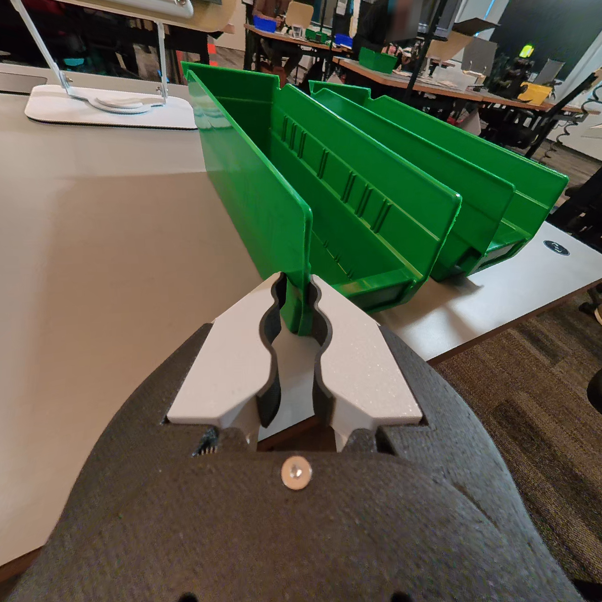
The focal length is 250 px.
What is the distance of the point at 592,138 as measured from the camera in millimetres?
4170

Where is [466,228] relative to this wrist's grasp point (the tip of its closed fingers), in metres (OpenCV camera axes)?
(0.141, -0.047, 0.064)

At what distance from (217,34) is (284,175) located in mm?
2038

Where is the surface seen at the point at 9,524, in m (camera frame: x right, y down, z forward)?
(-0.117, 0.090, 0.101)

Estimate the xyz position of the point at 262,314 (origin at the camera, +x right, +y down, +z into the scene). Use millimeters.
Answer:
(-15, 5, 100)

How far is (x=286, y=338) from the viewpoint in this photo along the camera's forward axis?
183 millimetres

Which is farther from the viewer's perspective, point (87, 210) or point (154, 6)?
point (154, 6)

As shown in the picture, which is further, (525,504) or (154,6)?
(525,504)

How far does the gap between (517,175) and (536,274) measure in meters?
0.13

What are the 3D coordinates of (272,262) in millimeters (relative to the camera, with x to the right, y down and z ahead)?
(-19, -26, 170)

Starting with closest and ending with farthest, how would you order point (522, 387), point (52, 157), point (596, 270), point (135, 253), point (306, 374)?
1. point (306, 374)
2. point (135, 253)
3. point (52, 157)
4. point (596, 270)
5. point (522, 387)

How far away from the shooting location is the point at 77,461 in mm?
118

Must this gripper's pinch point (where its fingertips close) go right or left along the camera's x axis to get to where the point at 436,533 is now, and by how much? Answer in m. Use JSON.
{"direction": "right", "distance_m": 0.023}

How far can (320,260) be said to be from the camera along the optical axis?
0.25 m

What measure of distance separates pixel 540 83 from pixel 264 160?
5836mm

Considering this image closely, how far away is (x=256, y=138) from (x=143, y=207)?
16.2 cm

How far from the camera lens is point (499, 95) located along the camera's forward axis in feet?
8.88

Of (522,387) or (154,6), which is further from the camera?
(522,387)

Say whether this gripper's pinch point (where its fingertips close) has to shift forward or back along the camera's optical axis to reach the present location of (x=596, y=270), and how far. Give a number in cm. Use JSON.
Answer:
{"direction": "forward", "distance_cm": 18.7}

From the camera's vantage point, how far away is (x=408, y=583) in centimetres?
3.8

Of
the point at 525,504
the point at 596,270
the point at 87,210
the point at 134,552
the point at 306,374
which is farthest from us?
the point at 525,504

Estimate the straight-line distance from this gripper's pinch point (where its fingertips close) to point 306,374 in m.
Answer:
0.07

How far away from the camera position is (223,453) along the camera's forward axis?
5.4 cm

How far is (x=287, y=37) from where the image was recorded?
3.15m

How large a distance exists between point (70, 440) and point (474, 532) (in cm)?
16.5

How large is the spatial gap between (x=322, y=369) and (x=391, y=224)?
0.14m

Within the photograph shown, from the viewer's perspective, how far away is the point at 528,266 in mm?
314
